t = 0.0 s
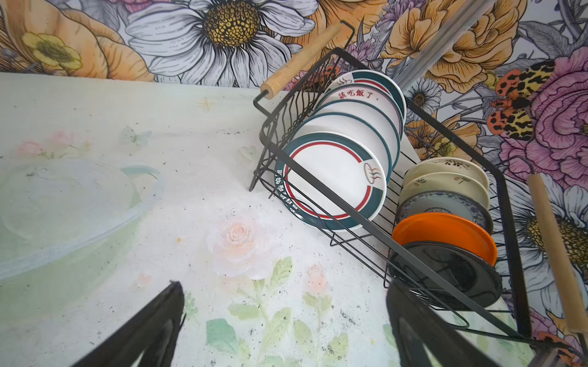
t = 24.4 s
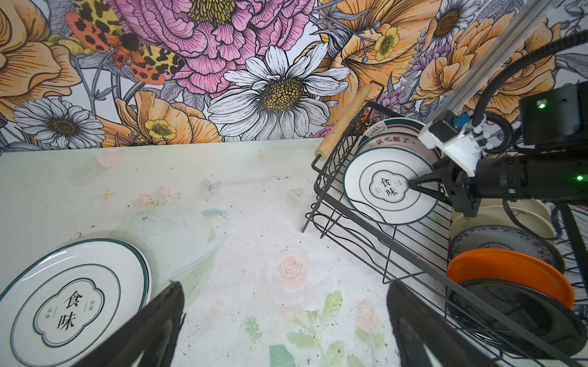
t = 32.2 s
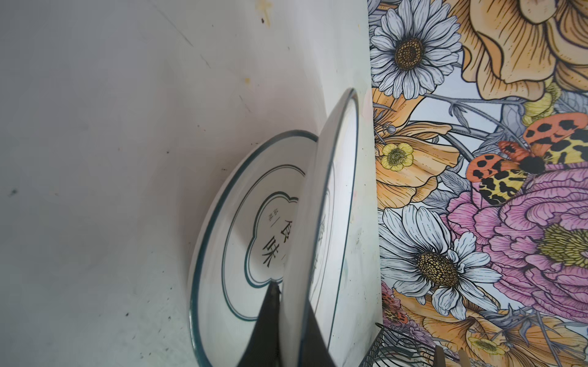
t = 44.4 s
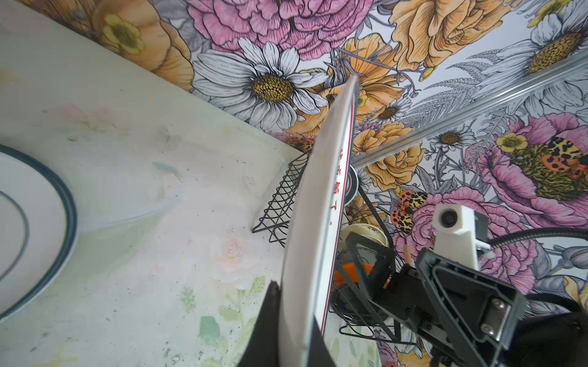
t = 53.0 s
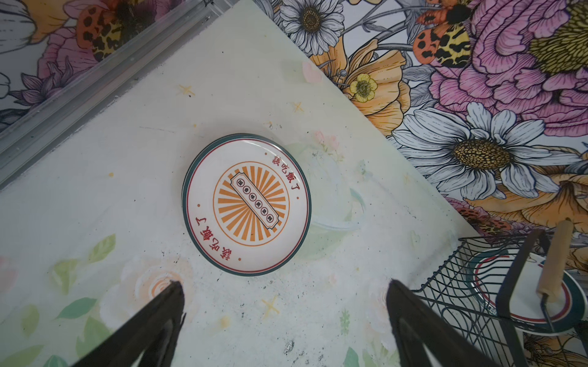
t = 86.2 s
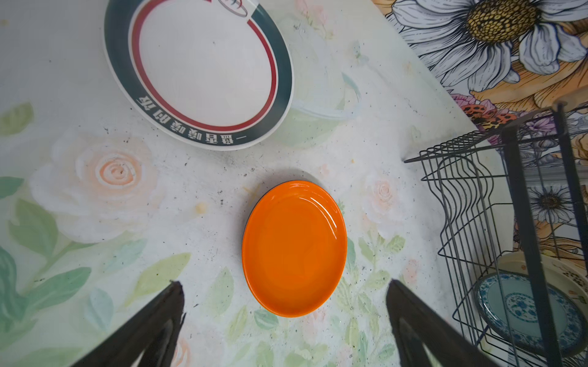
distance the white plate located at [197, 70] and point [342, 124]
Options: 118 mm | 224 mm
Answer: 224 mm
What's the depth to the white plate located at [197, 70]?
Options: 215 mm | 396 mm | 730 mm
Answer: 215 mm
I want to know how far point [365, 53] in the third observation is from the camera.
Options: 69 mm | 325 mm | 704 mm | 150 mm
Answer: 325 mm
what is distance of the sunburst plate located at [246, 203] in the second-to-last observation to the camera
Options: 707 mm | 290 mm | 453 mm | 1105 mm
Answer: 290 mm
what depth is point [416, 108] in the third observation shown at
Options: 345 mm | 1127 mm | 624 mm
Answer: 345 mm
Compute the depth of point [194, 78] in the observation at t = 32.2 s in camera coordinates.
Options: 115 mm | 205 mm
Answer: 115 mm
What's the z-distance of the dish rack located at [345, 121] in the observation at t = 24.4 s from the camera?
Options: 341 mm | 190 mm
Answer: 341 mm
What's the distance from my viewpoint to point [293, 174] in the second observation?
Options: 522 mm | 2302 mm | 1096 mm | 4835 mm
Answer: 522 mm
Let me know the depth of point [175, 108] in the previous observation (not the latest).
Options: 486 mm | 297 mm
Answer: 297 mm
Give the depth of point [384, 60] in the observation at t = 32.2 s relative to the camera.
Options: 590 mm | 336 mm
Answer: 336 mm
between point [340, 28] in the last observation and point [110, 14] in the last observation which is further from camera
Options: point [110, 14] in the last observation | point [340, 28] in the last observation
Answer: point [340, 28] in the last observation
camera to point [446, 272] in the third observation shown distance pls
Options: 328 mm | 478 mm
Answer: 478 mm
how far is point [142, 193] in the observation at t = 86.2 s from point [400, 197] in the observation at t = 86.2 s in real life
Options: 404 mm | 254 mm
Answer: 404 mm
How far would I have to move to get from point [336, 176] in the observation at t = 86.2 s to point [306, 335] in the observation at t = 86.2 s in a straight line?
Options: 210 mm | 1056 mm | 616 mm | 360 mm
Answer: 210 mm
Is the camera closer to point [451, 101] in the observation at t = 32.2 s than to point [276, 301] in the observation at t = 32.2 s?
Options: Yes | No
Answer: No
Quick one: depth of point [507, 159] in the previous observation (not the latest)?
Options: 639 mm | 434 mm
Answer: 434 mm
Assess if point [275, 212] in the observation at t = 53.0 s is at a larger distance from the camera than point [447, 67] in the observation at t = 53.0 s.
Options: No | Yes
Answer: No
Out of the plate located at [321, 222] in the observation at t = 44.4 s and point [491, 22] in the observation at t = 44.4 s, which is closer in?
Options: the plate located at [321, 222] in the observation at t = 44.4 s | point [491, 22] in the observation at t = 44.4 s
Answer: the plate located at [321, 222] in the observation at t = 44.4 s
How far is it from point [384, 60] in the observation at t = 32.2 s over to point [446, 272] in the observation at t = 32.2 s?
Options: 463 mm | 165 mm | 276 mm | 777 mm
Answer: 463 mm
